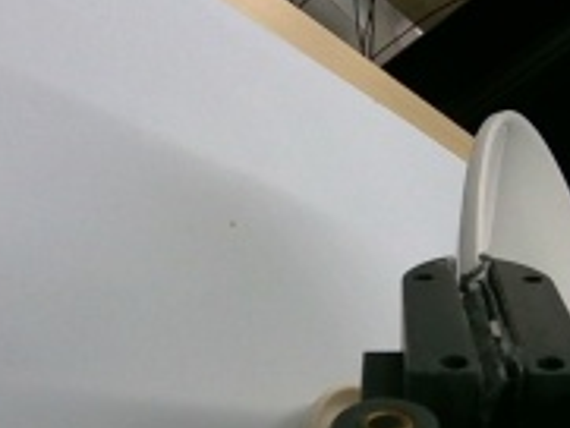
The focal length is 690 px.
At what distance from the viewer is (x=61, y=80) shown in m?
0.277

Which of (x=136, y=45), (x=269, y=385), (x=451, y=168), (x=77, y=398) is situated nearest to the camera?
(x=77, y=398)

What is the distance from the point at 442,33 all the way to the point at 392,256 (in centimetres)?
116.6

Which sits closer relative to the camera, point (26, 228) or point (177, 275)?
point (26, 228)

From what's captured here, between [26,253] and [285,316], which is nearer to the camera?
[26,253]

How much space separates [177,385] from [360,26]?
1629 mm

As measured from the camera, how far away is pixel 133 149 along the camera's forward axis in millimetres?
283

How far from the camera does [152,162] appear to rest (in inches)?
11.22

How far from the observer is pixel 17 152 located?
24.1cm

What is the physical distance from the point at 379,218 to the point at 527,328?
310 millimetres

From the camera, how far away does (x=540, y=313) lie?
3.68 inches

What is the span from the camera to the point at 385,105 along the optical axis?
54.7 centimetres

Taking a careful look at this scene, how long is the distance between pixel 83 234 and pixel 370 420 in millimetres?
184

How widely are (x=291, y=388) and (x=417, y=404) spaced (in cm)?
19.9

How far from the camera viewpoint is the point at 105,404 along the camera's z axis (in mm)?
208

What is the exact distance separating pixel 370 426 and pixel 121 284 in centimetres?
17.7

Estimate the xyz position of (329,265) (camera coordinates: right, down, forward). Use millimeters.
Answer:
(22, 25, 334)

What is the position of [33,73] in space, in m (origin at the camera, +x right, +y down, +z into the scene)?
(-0.087, -0.049, 0.268)

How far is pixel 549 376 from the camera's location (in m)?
0.076

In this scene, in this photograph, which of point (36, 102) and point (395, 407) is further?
point (36, 102)

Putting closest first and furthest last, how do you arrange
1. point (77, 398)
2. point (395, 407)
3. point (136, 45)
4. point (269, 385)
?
point (395, 407)
point (77, 398)
point (269, 385)
point (136, 45)

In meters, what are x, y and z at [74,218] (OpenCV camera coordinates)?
(-0.067, 0.002, 0.241)

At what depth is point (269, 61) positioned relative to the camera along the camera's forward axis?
40.8 centimetres
